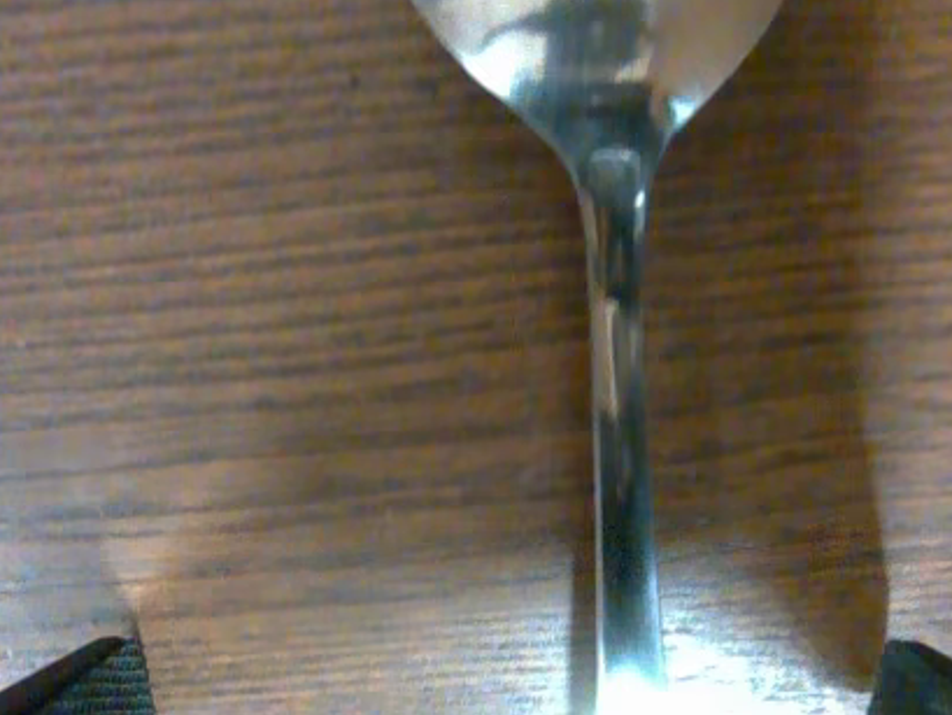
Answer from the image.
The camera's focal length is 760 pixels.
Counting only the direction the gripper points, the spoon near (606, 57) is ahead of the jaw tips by 0.009 m.
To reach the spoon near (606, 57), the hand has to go right.
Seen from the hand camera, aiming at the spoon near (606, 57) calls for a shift up.
